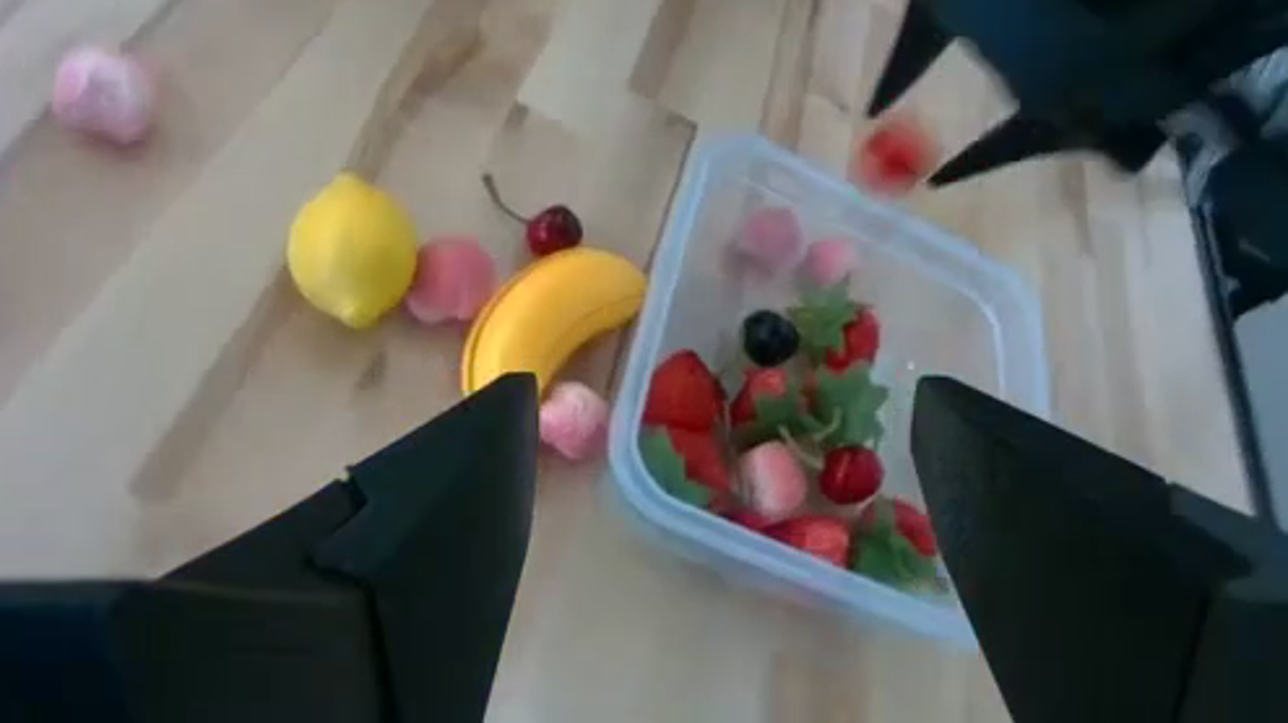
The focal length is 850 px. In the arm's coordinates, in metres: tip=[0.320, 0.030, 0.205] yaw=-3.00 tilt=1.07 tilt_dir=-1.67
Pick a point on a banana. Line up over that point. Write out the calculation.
Banana: pixel (573, 295)
Going straight down, the gripper lands at: (426, 707)
Offset right in the picture ≈ 0.026 m
Offset up in the picture ≈ 0.137 m
Picture right, in the arm's axes = (cos(yaw), sin(yaw)) = (cos(-3.00), sin(-3.00)) = (-0.990, -0.141)
Picture up, in the arm's axes = (-sin(yaw), cos(yaw)) = (0.141, -0.990)
Move = offset right × picture right + offset up × picture up = 0.026 × (-0.990, -0.141) + 0.137 × (0.141, -0.990) = (-0.006, -0.139) m
New position = tip + move = (0.320, 0.030) + (-0.006, -0.139) = (0.314, -0.109) m
Length of the move = √((-0.006)² + (-0.139)²) = 0.139 m
Lined up already (within 0.02 m)? 0.139 ≥ 0.02, so no
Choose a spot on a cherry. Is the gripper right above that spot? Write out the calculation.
Cherry: pixel (550, 227)
Going straight down, the gripper lands at: (426, 707)
Offset right in the picture ≈ 0.016 m
Offset up in the picture ≈ 0.175 m
Picture right, in the arm's axes = (cos(yaw), sin(yaw)) = (cos(-3.00), sin(-3.00)) = (-0.990, -0.141)
Picture up, in the arm's axes = (-sin(yaw), cos(yaw)) = (0.141, -0.990)
Move = offset right × picture right + offset up × picture up = 0.016 × (-0.990, -0.141) + 0.175 × (0.141, -0.990) = (0.009, -0.176) m
New position = tip + move = (0.320, 0.030) + (0.009, -0.176) = (0.329, -0.146) m
Length of the move = √(0.009² + (-0.176)²) = 0.176 m
Lined up (within 0.02 m)? 0.176 ≥ 0.02, so no
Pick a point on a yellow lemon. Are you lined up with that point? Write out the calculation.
Yellow lemon: pixel (352, 243)
Going straight down, the gripper lands at: (426, 707)
Offset right in the picture ≈ -0.056 m
Offset up in the picture ≈ 0.130 m
Picture right, in the arm's axes = (cos(yaw), sin(yaw)) = (cos(-3.00), sin(-3.00)) = (-0.990, -0.141)
Picture up, in the arm's axes = (-sin(yaw), cos(yaw)) = (0.141, -0.990)
Move = offset right × picture right + offset up × picture up = -0.056 × (-0.990, -0.141) + 0.130 × (0.141, -0.990) = (0.074, -0.121) m
New position = tip + move = (0.320, 0.030) + (0.074, -0.121) = (0.394, -0.091) m
Length of the move = √(0.074² + (-0.121)²) = 0.142 m
Lined up (within 0.02 m)? 0.142 ≥ 0.02, so no
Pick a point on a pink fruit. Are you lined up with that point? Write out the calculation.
Pink fruit: pixel (451, 289)
Going straight down, the gripper lands at: (426, 707)
Offset right in the picture ≈ -0.019 m (as if seen from straight overhead; perspective puts the point's pixel right of the landing spot)
Offset up in the picture ≈ 0.131 m
Picture right, in the arm's axes = (cos(yaw), sin(yaw)) = (cos(-3.00), sin(-3.00)) = (-0.990, -0.141)
Picture up, in the arm's axes = (-sin(yaw), cos(yaw)) = (0.141, -0.990)
Move = offset right × picture right + offset up × picture up = -0.019 × (-0.990, -0.141) + 0.131 × (0.141, -0.990) = (0.037, -0.127) m
New position = tip + move = (0.320, 0.030) + (0.037, -0.127) = (0.357, -0.097) m
Length of the move = √(0.037² + (-0.127)²) = 0.132 m
Lined up (within 0.02 m)? 0.132 ≥ 0.02, so no
